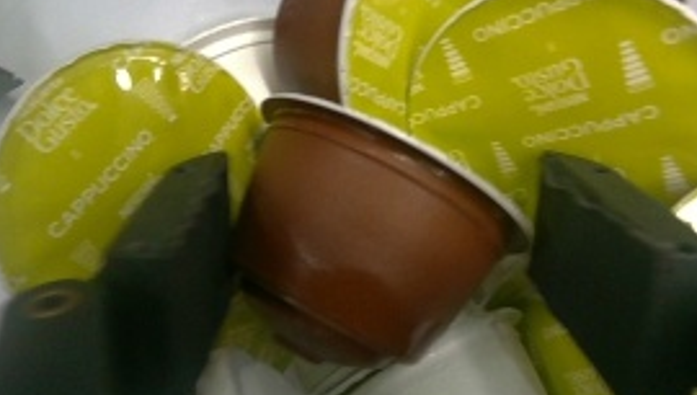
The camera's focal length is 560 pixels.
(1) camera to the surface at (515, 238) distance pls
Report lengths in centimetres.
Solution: Looks like 8.8 centimetres.
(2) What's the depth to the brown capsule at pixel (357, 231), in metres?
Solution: Approximately 0.076 metres.
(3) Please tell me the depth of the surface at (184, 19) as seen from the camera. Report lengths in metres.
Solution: Approximately 0.187 metres.
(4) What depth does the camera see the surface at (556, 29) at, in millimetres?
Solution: The depth is 88 millimetres.
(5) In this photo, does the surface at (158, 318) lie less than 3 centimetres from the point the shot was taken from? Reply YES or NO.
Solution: NO
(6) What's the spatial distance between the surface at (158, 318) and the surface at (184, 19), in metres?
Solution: Somewhere around 0.147 metres.
